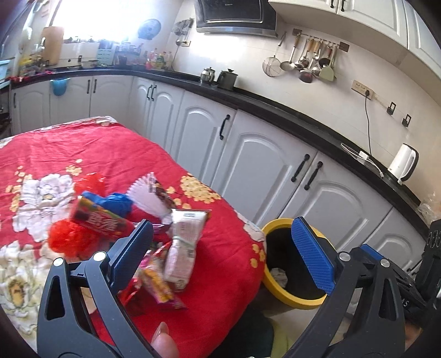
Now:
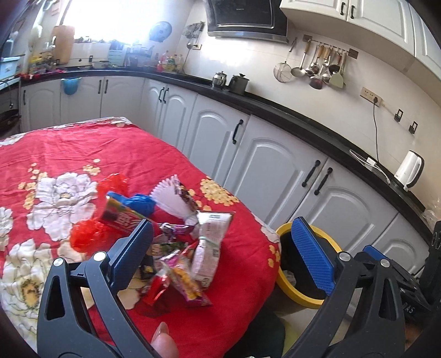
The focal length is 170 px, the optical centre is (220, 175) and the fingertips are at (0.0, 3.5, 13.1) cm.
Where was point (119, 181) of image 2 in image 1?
[96, 181]
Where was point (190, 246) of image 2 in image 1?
[164, 246]
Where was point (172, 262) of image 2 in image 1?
[143, 263]
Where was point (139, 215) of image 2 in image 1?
[112, 214]
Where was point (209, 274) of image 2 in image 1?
[183, 275]
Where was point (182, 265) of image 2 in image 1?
[153, 266]
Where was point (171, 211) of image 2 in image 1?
[148, 210]
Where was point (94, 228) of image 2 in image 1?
[69, 228]
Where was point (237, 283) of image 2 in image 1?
[216, 285]
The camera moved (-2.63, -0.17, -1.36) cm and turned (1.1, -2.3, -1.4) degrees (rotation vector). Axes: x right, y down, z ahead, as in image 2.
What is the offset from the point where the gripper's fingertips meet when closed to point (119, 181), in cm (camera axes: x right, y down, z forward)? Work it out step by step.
Match in image 1: (96, 181)
Lens distortion: too large to triangulate
Depth ≈ 23.0 cm
Right of the camera ≈ -15.6 cm
Down from the camera ≈ 1.0 cm
Offset = (right, down, depth) − fingertips = (-15.6, 1.0, 23.0) − (0.0, 3.5, 13.1) = (-15.6, -2.5, 9.9) cm
Is that point where the fingertips would close? no
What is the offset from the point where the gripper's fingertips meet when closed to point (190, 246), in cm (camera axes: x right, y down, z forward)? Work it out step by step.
Match in image 1: (164, 246)
Lens distortion: too large to triangulate
Depth ≈ 20.6 cm
Right of the camera ≈ -3.9 cm
Down from the camera ≈ 9.3 cm
Offset = (right, down, depth) − fingertips = (-3.9, 9.3, 20.6) − (0.0, 3.5, 13.1) = (-3.9, 5.8, 7.5) cm
Is that point where the fingertips would close? no
